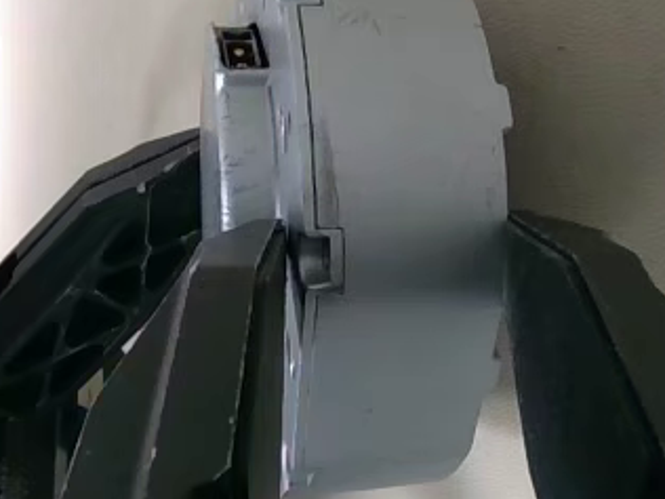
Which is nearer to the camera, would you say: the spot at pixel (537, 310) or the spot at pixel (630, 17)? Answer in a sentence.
Weighing the spot at pixel (537, 310) against the spot at pixel (630, 17) for camera distance, the nearer is the spot at pixel (537, 310).
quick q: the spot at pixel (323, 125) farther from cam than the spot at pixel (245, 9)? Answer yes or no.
No.
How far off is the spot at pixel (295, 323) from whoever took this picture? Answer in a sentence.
Relative to the camera, the spot at pixel (295, 323) sits at a depth of 9.8 cm.
